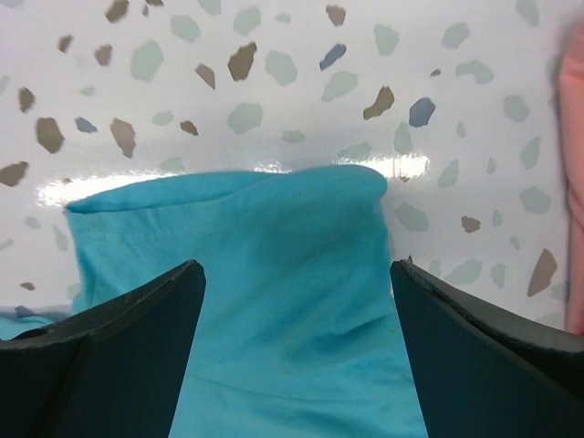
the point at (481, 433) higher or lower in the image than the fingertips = lower
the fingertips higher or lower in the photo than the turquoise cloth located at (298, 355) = higher
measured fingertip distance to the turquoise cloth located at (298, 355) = 8.2 centimeters
